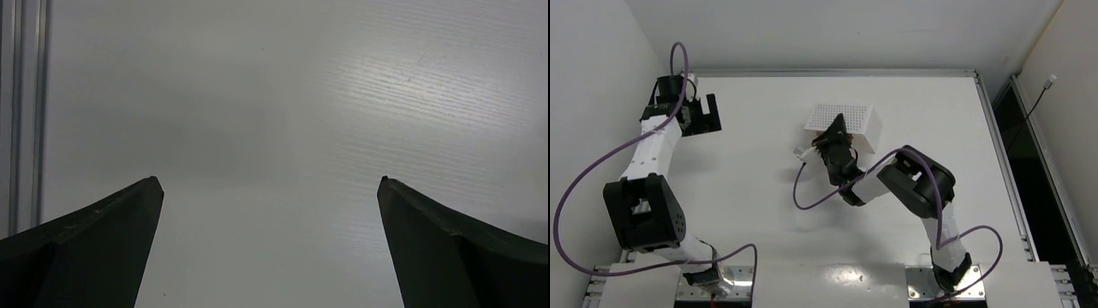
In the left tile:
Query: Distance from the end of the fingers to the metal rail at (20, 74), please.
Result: 0.250 meters
